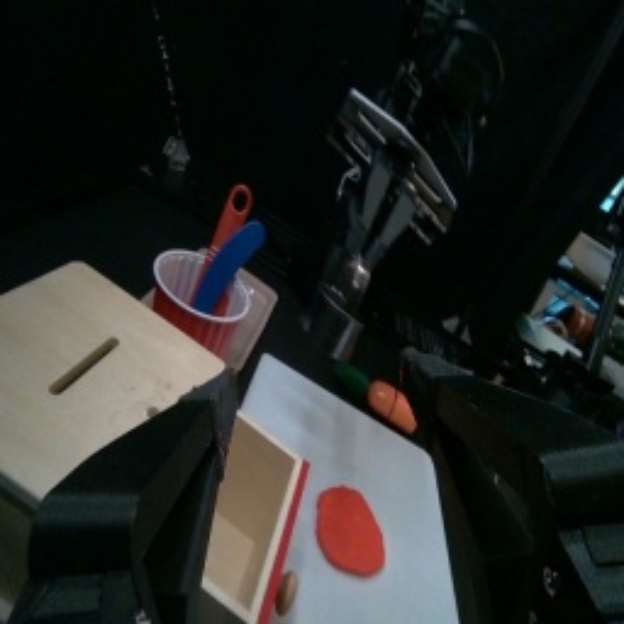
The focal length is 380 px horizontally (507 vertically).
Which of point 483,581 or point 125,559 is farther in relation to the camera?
point 483,581

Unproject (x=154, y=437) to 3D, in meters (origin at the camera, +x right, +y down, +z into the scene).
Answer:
(-0.040, 0.022, 0.094)

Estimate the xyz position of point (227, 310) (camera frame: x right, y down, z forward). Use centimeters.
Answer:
(-9.2, -0.5, 40.6)

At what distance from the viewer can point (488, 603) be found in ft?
0.324

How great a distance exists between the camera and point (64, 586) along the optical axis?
2.70 inches

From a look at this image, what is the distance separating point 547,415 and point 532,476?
0.017 meters

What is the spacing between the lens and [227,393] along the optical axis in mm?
134

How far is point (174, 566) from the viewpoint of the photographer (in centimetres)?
10.2

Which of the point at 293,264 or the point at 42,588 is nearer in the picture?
the point at 42,588

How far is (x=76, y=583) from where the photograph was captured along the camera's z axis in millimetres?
69

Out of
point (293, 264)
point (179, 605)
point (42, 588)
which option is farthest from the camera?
point (293, 264)

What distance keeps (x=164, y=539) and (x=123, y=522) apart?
4.1 centimetres

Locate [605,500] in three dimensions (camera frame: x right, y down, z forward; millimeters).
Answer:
(56, 26, 72)

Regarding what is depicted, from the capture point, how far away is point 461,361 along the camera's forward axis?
29.24 inches

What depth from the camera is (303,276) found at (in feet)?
2.149

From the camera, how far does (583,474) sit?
0.072 meters

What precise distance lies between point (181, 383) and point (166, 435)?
190mm

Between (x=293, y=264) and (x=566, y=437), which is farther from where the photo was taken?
(x=293, y=264)

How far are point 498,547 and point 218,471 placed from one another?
84 millimetres

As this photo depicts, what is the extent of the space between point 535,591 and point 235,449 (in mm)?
223

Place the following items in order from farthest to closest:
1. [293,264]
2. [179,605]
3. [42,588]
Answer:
[293,264] > [179,605] > [42,588]

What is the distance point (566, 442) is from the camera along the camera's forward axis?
7.8cm
